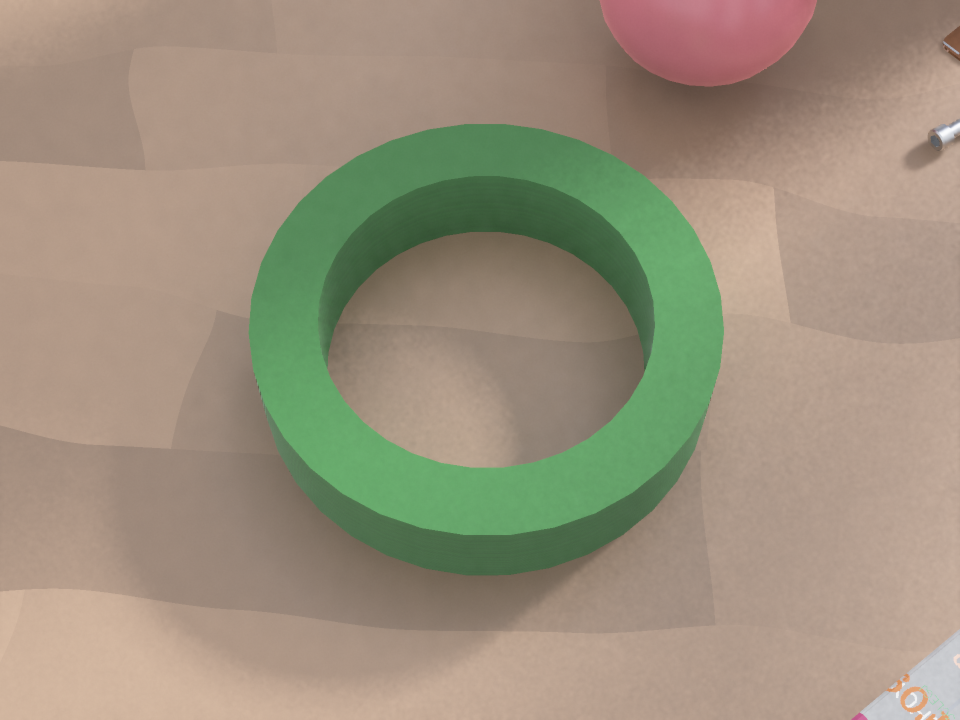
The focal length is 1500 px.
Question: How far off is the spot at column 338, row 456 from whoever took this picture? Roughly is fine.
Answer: about 322 mm

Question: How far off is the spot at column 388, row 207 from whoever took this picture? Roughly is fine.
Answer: about 354 mm

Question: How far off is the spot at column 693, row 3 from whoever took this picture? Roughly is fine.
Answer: about 357 mm

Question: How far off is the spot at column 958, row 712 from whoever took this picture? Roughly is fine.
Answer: about 281 mm

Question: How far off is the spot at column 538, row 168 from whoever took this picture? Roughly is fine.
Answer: about 358 mm

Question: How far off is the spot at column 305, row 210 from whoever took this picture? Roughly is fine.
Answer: about 352 mm

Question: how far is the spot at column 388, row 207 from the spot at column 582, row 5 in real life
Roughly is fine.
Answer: about 98 mm

